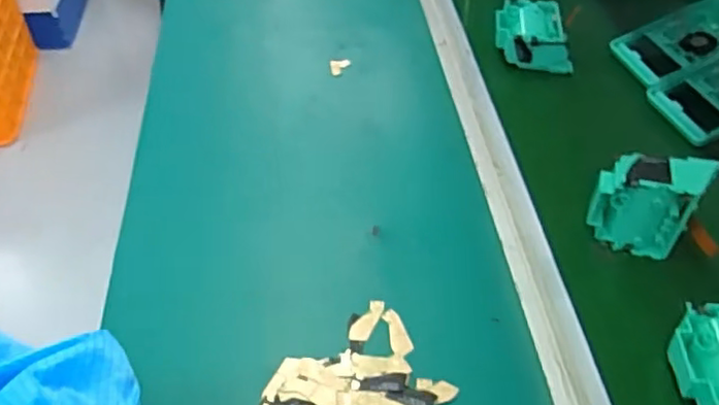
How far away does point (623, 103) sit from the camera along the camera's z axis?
0.677 m

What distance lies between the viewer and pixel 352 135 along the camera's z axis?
0.614 m

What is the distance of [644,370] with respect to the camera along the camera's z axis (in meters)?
0.467

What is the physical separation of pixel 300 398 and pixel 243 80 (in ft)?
1.170

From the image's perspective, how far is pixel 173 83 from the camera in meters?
0.657

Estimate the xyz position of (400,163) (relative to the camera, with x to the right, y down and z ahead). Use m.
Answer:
(0.038, -0.036, 0.603)

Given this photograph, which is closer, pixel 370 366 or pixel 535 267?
pixel 370 366

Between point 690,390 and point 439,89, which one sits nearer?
point 690,390

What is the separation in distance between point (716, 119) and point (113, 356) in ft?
1.830

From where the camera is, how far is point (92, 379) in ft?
1.168

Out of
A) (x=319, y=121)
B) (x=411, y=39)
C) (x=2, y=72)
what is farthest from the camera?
(x=2, y=72)

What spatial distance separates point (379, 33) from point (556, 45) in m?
0.188

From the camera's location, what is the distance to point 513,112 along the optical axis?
2.345 ft

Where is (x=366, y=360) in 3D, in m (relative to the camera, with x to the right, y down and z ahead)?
(0.005, 0.106, 0.438)

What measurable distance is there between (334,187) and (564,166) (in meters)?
0.258

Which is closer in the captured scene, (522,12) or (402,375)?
(402,375)

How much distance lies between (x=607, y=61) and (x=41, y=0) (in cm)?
239.2

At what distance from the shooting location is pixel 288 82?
65.9 centimetres

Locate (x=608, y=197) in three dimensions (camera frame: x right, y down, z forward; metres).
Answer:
(0.182, -0.004, 0.479)

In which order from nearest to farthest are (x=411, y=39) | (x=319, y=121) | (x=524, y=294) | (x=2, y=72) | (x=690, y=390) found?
1. (x=690, y=390)
2. (x=524, y=294)
3. (x=319, y=121)
4. (x=411, y=39)
5. (x=2, y=72)

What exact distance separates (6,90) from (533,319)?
1664 mm

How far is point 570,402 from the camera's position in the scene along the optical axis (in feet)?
1.370

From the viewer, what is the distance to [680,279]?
0.492 meters
